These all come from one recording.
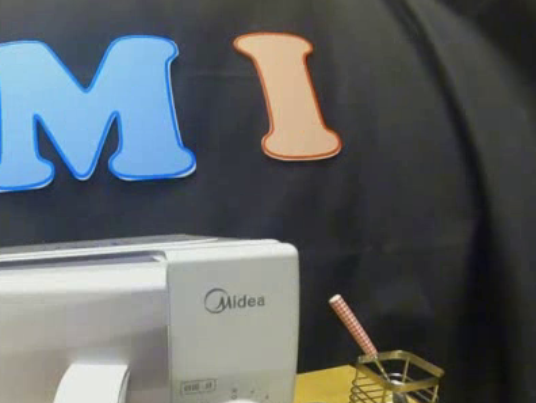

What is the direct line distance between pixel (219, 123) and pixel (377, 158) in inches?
11.1
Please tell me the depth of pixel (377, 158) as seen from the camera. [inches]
30.6
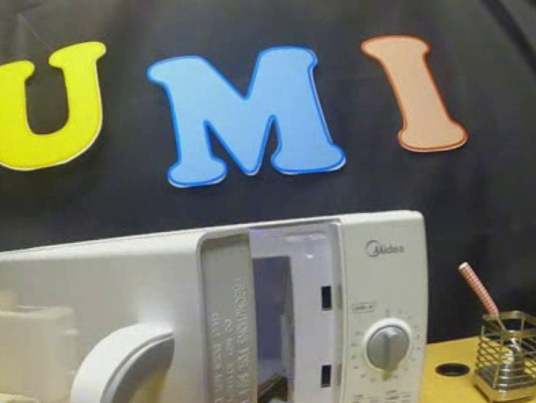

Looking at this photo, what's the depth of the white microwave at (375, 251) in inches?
13.8
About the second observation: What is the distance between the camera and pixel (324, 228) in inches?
14.8
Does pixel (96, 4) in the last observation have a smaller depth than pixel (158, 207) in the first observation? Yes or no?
no
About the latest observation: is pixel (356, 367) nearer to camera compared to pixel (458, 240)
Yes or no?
yes
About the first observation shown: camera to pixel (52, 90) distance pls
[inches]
25.3
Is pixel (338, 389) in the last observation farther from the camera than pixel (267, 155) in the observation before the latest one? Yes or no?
no
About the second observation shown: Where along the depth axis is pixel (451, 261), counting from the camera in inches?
31.2
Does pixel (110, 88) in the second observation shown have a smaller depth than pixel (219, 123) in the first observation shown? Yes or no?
no
